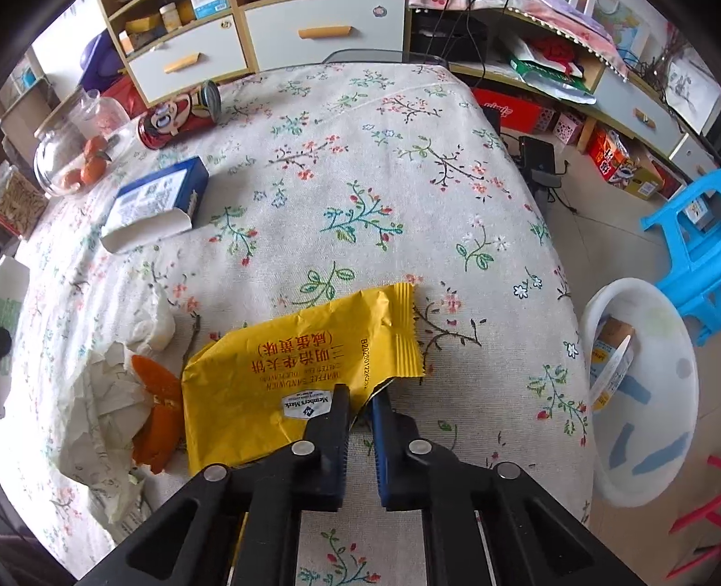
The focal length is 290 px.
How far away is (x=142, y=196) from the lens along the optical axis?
0.522 ft

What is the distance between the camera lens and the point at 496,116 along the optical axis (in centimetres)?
53.6

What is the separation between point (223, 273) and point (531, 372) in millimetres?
179

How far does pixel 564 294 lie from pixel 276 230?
7.12 inches

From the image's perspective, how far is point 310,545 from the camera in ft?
0.304

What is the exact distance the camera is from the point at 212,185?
18.9 cm

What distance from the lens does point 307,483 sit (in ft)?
0.207

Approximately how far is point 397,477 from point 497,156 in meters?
0.227

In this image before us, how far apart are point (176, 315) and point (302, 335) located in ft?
0.289

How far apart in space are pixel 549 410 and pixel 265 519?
0.452ft

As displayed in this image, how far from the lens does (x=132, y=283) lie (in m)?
0.158

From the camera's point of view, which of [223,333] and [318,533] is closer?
[318,533]

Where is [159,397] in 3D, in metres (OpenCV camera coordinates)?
(-0.094, 0.046, 0.103)

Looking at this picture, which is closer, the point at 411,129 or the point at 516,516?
the point at 516,516

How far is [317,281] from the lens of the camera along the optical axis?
0.493ft

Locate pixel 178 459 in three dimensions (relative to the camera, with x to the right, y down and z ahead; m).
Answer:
(-0.098, 0.086, 0.110)

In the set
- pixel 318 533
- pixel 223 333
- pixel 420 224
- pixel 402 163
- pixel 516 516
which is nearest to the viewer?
pixel 516 516

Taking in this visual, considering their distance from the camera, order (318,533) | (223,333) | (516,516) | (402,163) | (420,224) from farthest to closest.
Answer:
(402,163) > (420,224) > (223,333) > (318,533) > (516,516)

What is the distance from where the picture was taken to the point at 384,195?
173 millimetres

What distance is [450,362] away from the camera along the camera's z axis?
129 millimetres

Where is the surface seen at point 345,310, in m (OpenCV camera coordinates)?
(-0.007, 0.008, 0.128)

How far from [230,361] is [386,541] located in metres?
0.110

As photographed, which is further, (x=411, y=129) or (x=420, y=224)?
(x=411, y=129)
